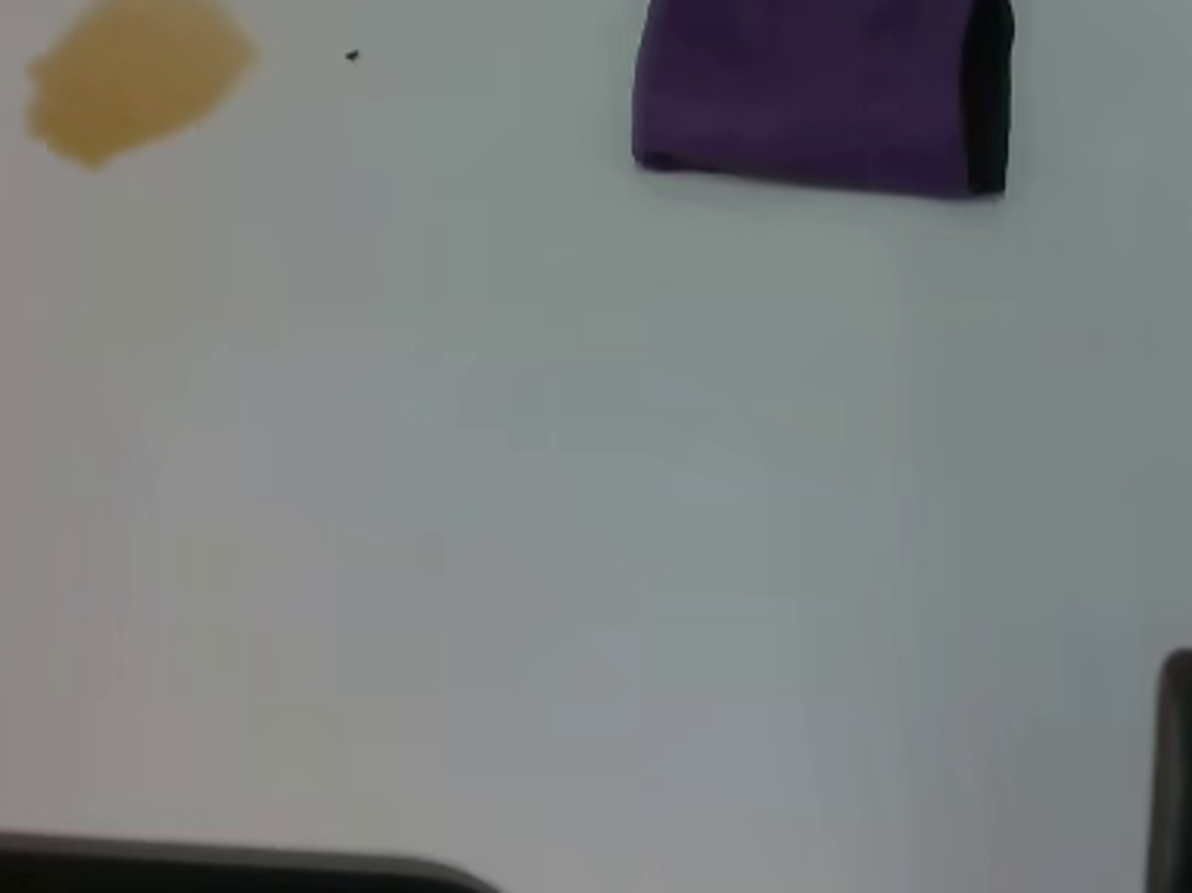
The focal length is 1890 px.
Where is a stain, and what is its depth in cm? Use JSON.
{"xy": [138, 70], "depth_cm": 59.3}
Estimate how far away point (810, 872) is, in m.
0.464
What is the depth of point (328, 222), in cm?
56.3
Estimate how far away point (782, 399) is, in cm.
53.3
